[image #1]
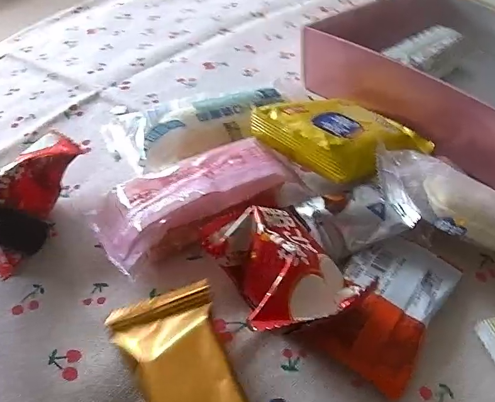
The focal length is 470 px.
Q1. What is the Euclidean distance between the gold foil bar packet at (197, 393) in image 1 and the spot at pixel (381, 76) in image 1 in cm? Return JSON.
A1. {"answer_cm": 20.8}

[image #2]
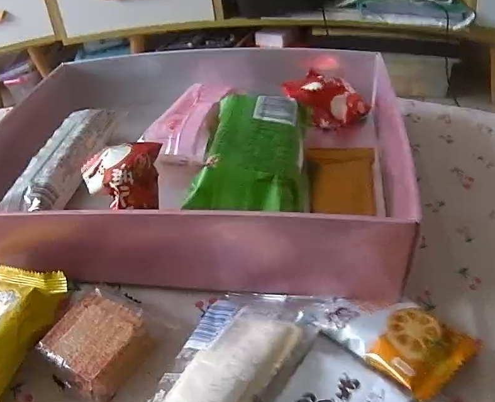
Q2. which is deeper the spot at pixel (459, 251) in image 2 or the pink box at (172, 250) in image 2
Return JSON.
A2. {"answer": "spot at pixel (459, 251) in image 2"}

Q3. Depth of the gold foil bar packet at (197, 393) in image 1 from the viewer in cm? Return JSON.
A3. {"answer_cm": 13.1}

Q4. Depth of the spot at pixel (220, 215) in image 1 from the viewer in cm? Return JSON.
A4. {"answer_cm": 20.4}

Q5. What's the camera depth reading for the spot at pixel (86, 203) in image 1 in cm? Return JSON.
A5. {"answer_cm": 23.6}

